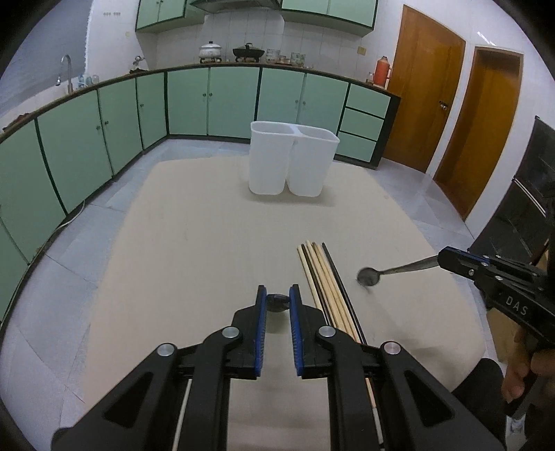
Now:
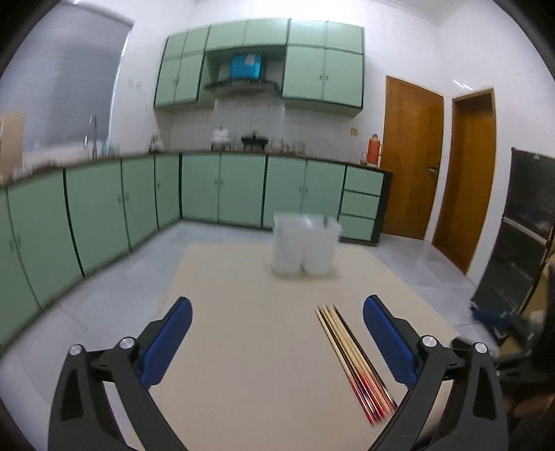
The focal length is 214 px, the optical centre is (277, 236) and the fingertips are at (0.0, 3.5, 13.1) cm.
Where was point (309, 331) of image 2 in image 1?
[284, 265]
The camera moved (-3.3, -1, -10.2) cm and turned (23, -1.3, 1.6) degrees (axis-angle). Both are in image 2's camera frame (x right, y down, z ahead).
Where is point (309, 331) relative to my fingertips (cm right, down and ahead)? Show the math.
Same point in image 1: (284, 265)
Lens distortion: too large to triangulate
Depth ≈ 32.9 cm
Right of the camera ≈ 5.3 cm
Down from the camera ≈ 15.8 cm
Offset = (right, down, depth) - fingertips = (5.3, 15.8, 32.9) - (0.0, 3.5, 13.1) = (5.3, 12.3, 19.8) cm
Would closing now pinch that exact spot? no
